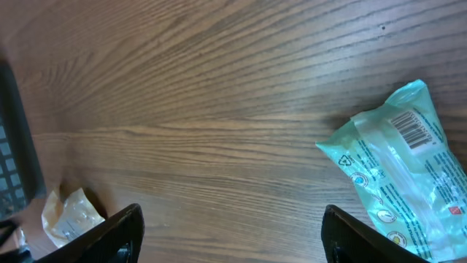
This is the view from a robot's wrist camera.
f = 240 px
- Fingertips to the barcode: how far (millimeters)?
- Measured at the fingertips, my distance to the barcode is 143 millimetres.
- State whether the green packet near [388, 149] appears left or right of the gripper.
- Relative to the end effector, the green packet falls on the right.
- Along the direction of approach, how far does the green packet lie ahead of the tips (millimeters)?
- Along the gripper's pointing direction, the green packet lies ahead of the fingertips by 75 millimetres.
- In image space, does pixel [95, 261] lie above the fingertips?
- No.
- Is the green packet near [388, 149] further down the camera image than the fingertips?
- No.
